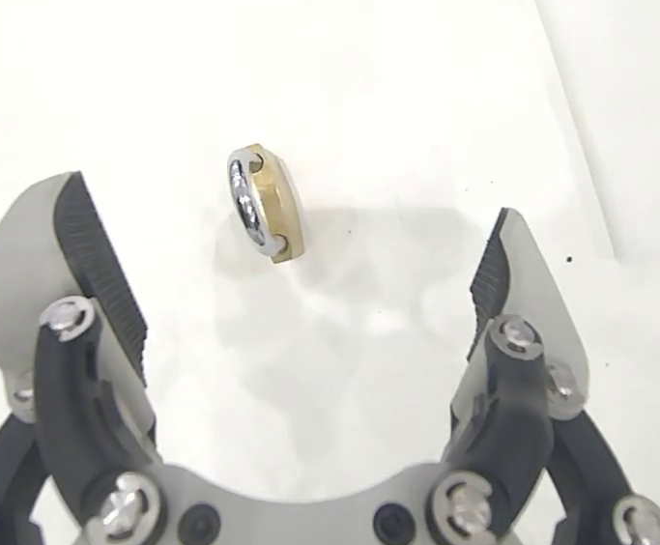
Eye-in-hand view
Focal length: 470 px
Estimate the distance between the camera and point [583, 444]. Round it.
Answer: 8 centimeters.
Any idea how far point [583, 444] is from point [611, 390]? Round it.
Answer: 14 centimeters.
Point [158, 93] is how far from the camera? Round it.
Answer: 19 centimeters.
